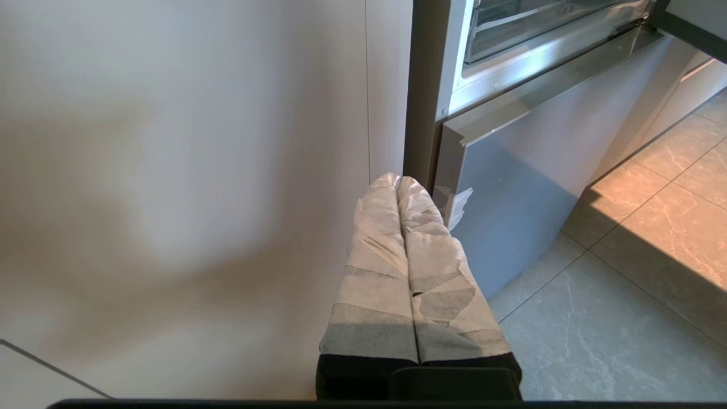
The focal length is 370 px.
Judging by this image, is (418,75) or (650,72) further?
(650,72)

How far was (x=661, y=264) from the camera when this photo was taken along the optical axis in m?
1.29

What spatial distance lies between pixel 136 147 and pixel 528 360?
1.14 metres

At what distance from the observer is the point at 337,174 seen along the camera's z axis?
20.43 inches

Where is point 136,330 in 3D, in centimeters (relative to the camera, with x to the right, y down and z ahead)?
(-28.6, 15.6, 46.9)

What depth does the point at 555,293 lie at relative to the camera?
4.025ft

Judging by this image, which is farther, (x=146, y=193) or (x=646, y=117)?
(x=646, y=117)

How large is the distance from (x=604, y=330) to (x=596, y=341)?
50mm

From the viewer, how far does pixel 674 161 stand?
1623mm

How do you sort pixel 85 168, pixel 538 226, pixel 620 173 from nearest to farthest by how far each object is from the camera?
pixel 85 168 → pixel 538 226 → pixel 620 173

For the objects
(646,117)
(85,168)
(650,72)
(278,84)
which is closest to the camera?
(85,168)

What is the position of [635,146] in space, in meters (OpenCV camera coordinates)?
(1.118, -0.248, 1.508)

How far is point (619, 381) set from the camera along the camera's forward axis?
3.426ft

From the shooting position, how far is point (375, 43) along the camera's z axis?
0.42 meters

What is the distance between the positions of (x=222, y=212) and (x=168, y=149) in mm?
106

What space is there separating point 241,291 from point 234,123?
27.8 centimetres

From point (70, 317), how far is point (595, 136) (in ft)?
3.25

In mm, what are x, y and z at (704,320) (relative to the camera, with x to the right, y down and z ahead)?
(1074, 357, 1157)

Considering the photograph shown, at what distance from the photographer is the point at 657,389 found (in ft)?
3.37

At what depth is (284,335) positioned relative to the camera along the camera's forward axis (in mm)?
715

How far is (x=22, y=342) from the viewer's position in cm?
38.4

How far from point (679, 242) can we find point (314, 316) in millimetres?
1396
